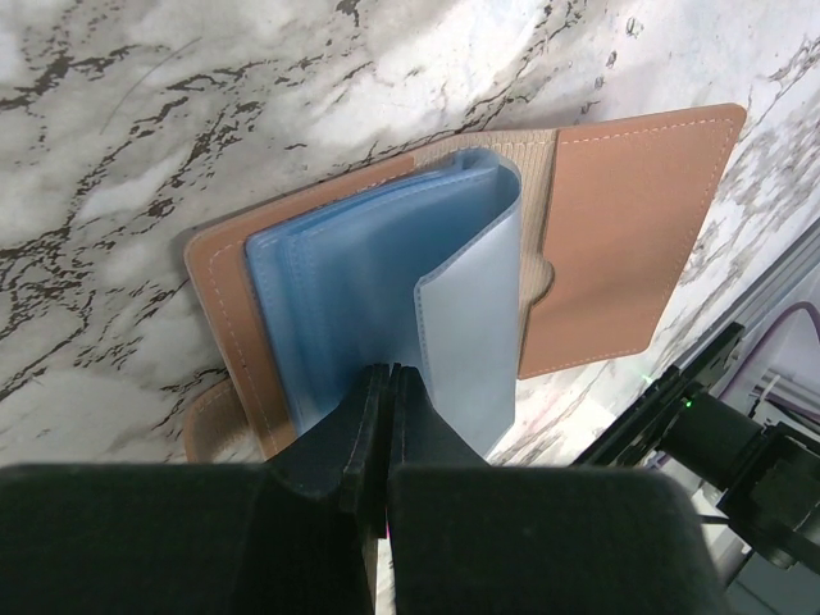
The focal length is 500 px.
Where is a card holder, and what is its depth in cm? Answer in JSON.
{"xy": [397, 274], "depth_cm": 12.9}
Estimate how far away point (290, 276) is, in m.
0.111
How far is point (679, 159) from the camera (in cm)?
14.7
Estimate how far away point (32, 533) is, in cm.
3.1
